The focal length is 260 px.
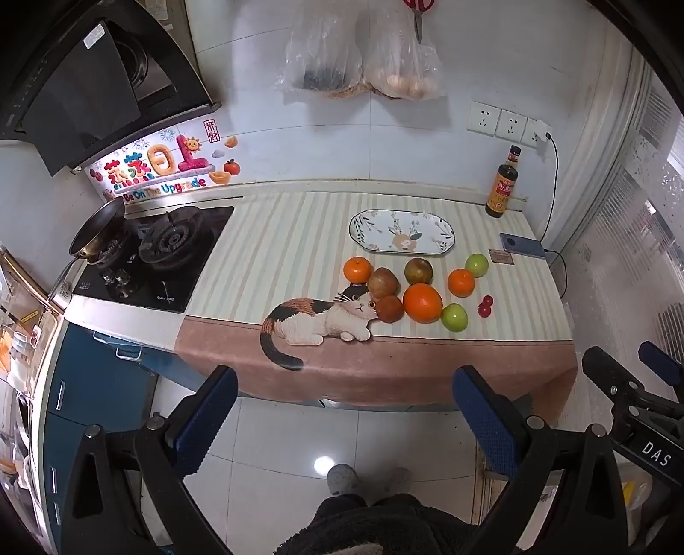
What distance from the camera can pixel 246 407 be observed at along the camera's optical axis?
1176 millimetres

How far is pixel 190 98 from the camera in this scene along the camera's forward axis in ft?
1.407

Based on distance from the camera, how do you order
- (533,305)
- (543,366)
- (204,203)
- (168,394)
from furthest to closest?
(168,394) > (204,203) > (533,305) > (543,366)

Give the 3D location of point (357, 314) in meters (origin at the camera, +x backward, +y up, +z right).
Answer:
(-0.557, -0.055, 0.031)

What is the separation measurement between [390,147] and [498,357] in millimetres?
597

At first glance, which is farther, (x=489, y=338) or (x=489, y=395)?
(x=489, y=338)

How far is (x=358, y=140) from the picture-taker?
0.632 meters

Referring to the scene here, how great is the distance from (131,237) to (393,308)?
100.0cm

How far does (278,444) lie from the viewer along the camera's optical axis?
3.532 feet

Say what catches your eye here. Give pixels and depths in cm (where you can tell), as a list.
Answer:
- cable (555, 175)
- gas hob (158, 252): 65.7 cm
- dark sauce bottle (502, 184): 60.7 cm
- empty oval patterned plate (402, 233): 66.6 cm
- small card (500, 256): 62.3 cm
- pan (96, 229)

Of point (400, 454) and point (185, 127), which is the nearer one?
point (185, 127)

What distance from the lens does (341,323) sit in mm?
548

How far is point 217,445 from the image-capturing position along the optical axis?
106.2 centimetres

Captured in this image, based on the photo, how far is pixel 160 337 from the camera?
1.782 feet

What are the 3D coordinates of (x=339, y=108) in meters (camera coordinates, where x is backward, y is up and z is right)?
(-0.550, 0.458, -0.009)

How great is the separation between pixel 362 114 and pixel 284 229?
378 mm

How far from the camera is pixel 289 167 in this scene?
724mm

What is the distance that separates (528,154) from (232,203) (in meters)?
0.953
